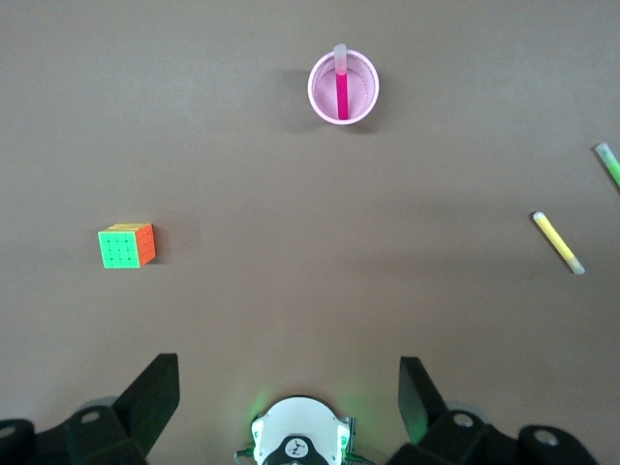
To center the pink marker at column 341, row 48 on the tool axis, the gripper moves 4.4cm to the right and 26.1cm up.
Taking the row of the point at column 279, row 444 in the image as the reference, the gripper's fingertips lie above it.
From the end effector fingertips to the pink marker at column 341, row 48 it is 40.6cm.
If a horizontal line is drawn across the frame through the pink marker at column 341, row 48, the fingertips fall below it.
